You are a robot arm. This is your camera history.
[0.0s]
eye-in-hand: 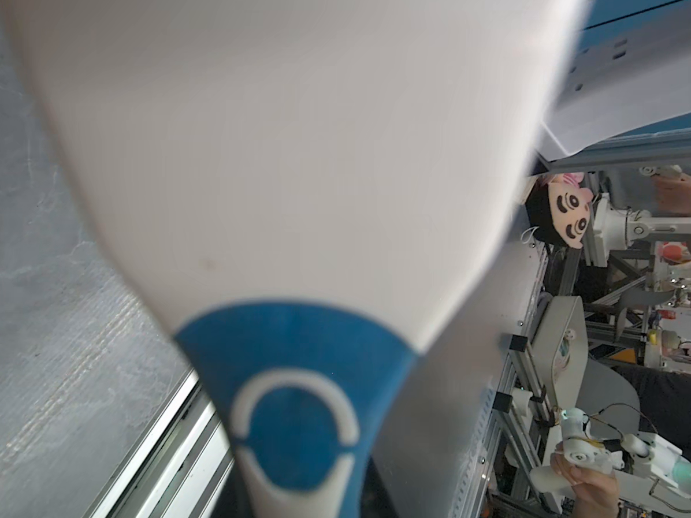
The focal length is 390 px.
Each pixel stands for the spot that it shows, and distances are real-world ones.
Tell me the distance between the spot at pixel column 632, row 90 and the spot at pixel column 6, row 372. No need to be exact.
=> 409 mm.
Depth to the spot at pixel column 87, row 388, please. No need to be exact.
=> 210 mm.
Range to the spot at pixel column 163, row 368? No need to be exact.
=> 243 mm.
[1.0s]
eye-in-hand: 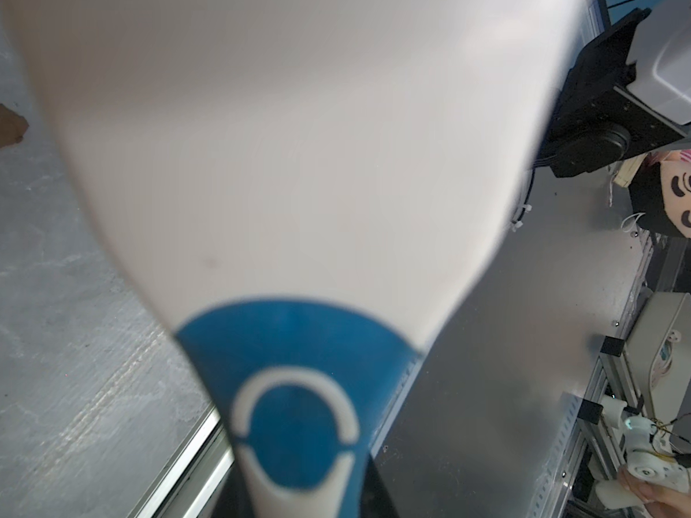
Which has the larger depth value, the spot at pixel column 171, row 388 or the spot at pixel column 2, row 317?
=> The spot at pixel column 171, row 388.
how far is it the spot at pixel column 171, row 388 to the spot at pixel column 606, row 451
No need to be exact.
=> 735 mm.
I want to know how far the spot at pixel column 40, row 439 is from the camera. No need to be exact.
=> 178 mm.
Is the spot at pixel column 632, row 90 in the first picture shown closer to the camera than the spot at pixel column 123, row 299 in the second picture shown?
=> No.
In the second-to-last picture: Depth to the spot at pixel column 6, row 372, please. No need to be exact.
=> 180 mm.
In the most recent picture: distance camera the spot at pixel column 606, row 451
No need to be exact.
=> 691 mm.
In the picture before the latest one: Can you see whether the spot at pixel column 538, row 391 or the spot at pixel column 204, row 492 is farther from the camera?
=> The spot at pixel column 538, row 391.
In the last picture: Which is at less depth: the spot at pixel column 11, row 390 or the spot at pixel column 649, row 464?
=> The spot at pixel column 11, row 390.
